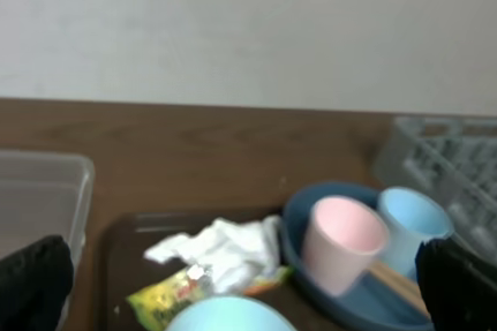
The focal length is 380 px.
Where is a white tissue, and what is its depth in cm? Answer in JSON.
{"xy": [234, 247], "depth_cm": 40.5}
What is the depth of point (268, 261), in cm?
40.7
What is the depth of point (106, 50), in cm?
60.3
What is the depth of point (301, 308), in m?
0.38
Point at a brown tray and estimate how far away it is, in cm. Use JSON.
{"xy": [127, 272], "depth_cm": 37.4}
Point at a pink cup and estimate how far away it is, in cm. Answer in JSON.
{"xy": [347, 234], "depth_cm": 40.1}
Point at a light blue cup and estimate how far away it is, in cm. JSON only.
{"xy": [416, 218], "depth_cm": 43.4}
